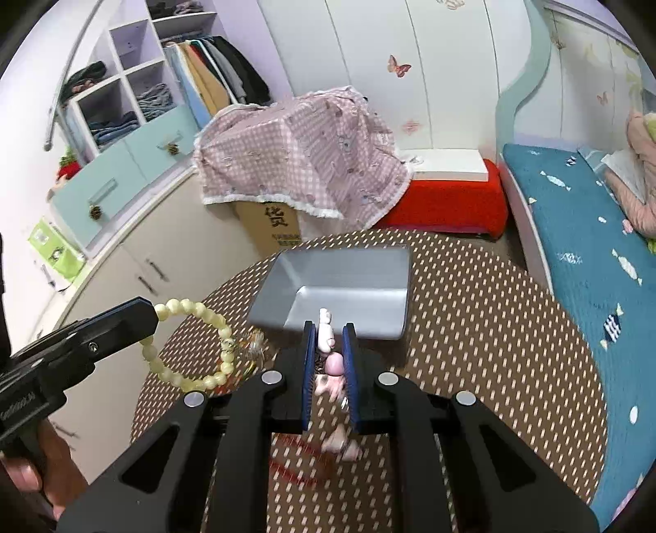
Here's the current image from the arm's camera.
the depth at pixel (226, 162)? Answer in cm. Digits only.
87.1
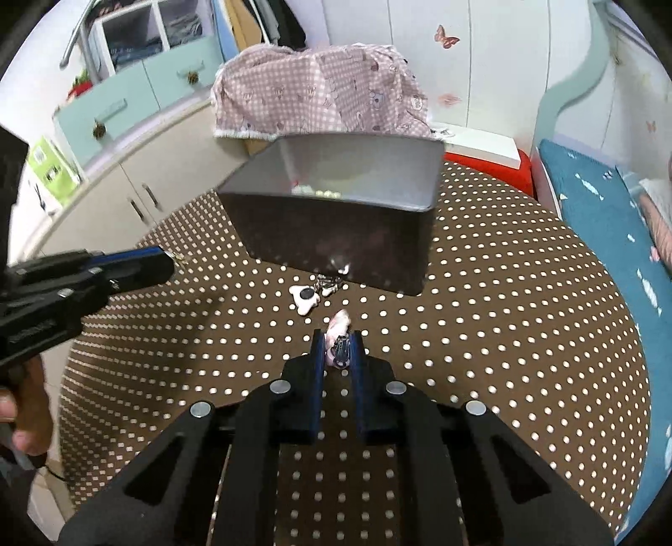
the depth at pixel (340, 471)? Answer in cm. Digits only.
10.3
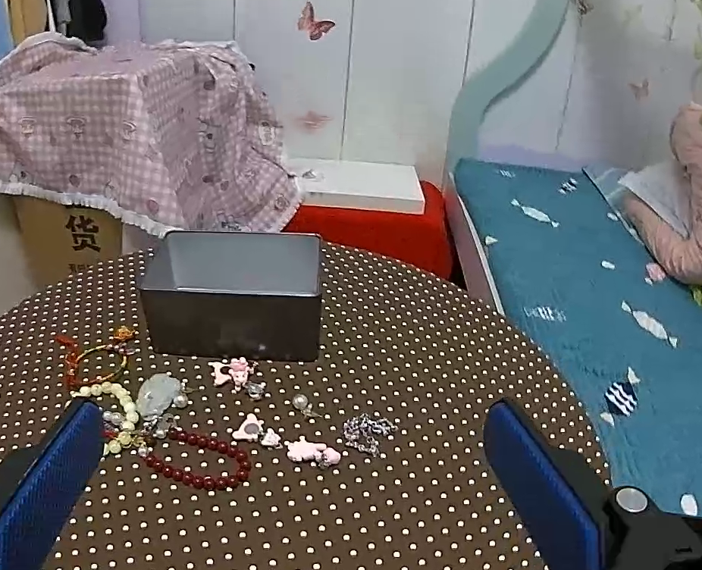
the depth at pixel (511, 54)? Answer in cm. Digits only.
137.8
